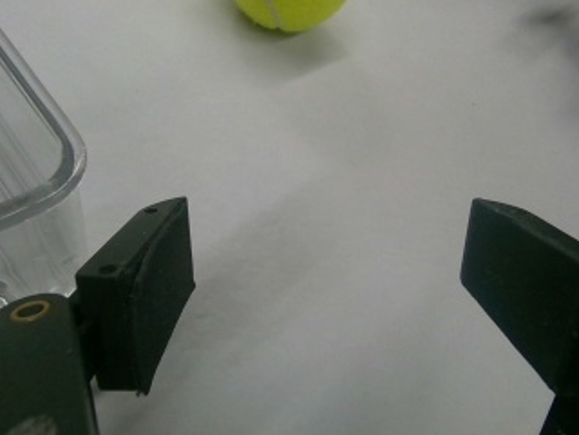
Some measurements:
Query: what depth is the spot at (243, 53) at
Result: 19.4 cm
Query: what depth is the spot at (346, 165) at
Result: 18.4 cm
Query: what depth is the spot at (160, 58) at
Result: 17.6 cm
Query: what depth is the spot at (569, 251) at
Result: 7.3 cm
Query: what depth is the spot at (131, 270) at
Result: 6.7 cm
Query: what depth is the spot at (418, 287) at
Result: 16.7 cm
